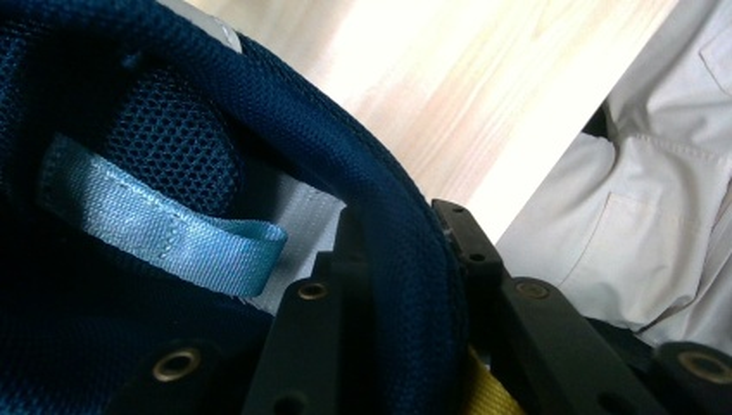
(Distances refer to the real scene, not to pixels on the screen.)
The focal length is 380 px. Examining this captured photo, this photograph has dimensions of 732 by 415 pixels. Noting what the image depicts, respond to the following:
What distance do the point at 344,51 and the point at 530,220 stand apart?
24.1 cm

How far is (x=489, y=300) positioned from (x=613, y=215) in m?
0.36

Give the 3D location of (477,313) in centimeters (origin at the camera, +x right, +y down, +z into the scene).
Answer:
(2.3, 2.2, 7.9)

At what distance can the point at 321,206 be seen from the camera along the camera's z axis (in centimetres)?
12.9

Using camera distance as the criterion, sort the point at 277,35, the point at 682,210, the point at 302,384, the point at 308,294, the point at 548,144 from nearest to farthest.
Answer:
the point at 302,384
the point at 308,294
the point at 277,35
the point at 548,144
the point at 682,210

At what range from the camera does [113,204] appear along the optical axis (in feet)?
0.35

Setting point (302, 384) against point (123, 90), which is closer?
point (302, 384)

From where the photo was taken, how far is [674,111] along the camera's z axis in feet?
1.22

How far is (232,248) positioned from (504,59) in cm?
24.3

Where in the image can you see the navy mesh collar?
(406,260)

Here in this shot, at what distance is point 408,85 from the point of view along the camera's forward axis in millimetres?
271

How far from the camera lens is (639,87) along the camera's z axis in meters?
0.39

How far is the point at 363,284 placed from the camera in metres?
0.08

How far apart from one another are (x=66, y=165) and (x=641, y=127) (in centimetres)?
48.1

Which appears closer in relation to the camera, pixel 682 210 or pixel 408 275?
pixel 408 275

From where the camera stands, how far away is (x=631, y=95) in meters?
0.40

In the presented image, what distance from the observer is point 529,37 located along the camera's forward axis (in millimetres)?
270

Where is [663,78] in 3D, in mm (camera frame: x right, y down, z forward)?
(300, -131, 376)
